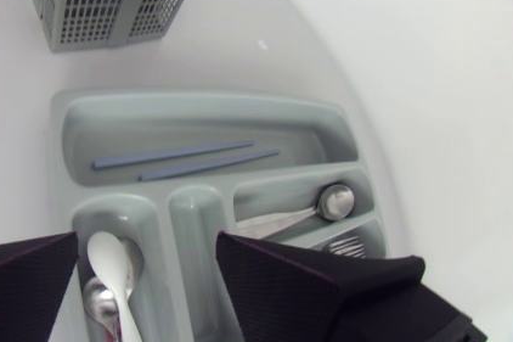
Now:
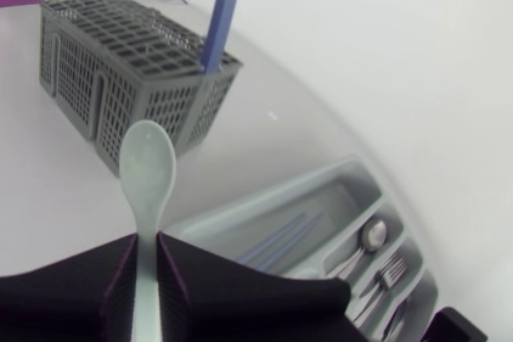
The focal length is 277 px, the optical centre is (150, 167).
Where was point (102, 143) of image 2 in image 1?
[46, 19]
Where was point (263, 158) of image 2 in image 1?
[227, 74]
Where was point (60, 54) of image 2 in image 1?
out of view
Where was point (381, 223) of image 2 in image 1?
[349, 192]
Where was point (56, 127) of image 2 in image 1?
[18, 6]
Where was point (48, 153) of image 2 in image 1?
[0, 26]
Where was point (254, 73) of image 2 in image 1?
[263, 5]
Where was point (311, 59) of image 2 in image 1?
[333, 11]
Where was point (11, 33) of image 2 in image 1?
out of view
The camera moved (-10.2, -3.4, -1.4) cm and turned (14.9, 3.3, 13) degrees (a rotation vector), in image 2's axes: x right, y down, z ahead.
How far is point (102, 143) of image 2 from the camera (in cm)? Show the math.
Same point in image 1: (46, 19)
Lens distortion: too large to triangulate
Depth ≈ 28.4 cm
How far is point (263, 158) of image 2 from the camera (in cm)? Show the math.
Same point in image 1: (227, 74)
Lens distortion: too large to triangulate
Depth ≈ 37.3 cm
